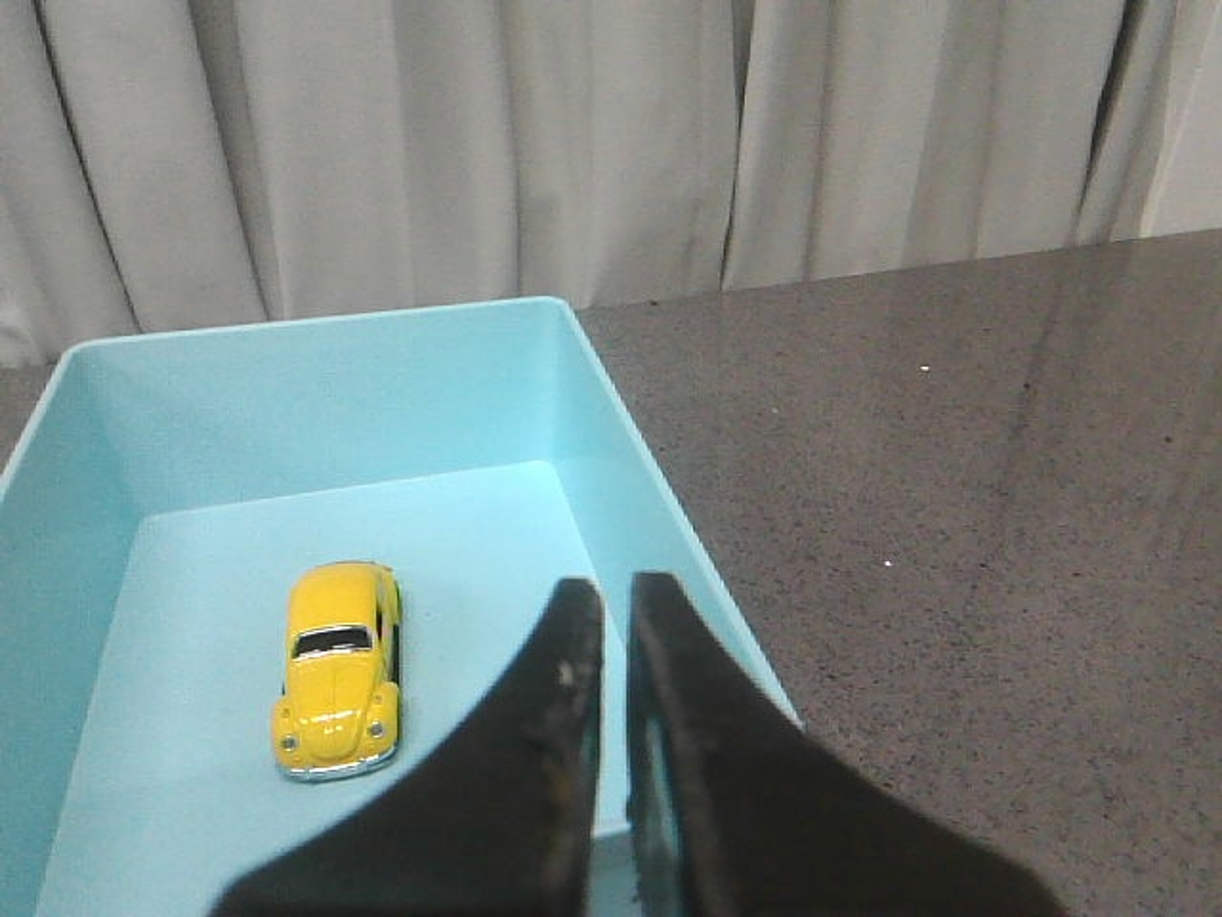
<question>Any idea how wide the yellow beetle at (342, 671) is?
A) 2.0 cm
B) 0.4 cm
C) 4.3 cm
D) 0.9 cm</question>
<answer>C</answer>
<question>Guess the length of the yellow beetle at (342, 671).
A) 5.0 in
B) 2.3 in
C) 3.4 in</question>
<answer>C</answer>
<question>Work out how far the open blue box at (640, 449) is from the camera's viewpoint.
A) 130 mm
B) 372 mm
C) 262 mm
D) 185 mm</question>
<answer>B</answer>
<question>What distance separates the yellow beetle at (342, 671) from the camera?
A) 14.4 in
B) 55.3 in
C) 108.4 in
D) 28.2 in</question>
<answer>A</answer>
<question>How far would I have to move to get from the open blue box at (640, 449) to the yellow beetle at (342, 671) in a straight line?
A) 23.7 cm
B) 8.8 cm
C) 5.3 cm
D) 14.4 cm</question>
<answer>D</answer>
